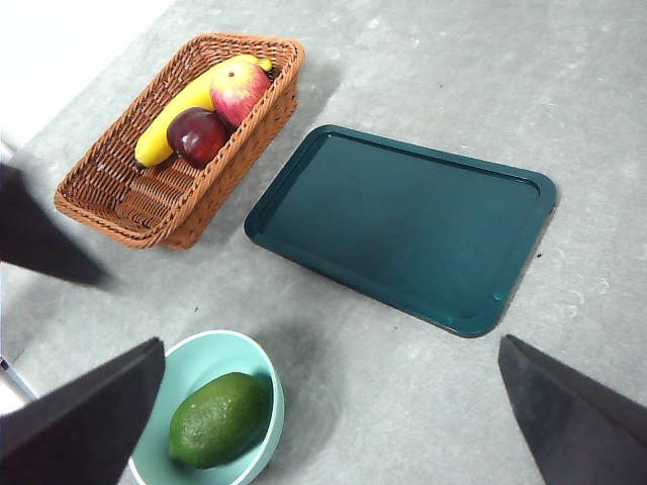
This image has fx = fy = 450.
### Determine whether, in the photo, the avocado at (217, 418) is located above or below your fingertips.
The avocado at (217, 418) appears below the fingertips in the photo.

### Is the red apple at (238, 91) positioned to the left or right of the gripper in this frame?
The answer is left.

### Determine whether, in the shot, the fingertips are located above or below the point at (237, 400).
In the shot, the fingertips are above the point at (237, 400).

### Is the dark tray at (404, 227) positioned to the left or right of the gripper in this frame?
The answer is right.

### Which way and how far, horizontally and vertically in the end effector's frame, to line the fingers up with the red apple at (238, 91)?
The sideways and vertical offset from the gripper's axis to the red apple at (238, 91) is 10.0 centimeters left and 4.5 centimeters up.

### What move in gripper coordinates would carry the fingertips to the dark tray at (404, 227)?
Move 6.6 centimeters right, 6.6 centimeters down and 28.7 centimeters forward.

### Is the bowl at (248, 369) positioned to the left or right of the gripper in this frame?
The answer is left.

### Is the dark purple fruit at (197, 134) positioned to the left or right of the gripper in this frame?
The answer is left.

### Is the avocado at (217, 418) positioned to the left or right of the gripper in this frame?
The answer is left.

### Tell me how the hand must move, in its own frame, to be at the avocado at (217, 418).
Using the gripper's own axes, the move from the fingertips to the avocado at (217, 418) is 8.3 centimeters left, 16.8 centimeters down and 15.8 centimeters forward.

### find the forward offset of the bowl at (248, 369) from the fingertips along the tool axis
21.0 centimeters or so.

